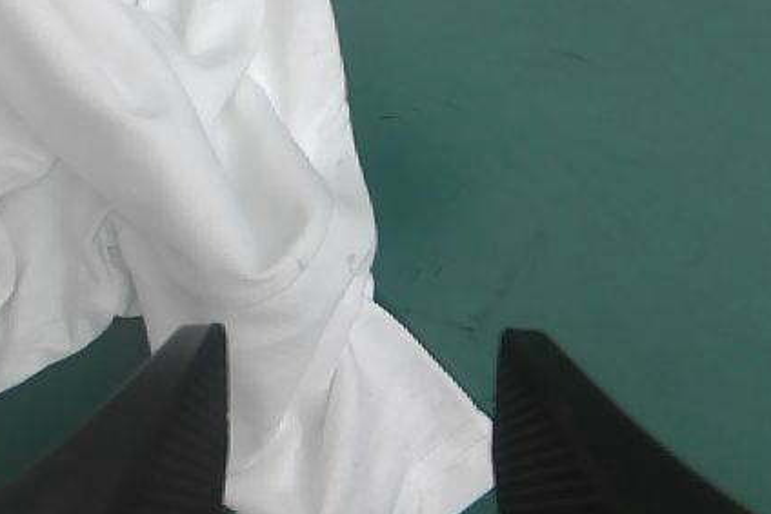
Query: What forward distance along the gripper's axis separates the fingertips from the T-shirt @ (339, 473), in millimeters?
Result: about 98 millimeters
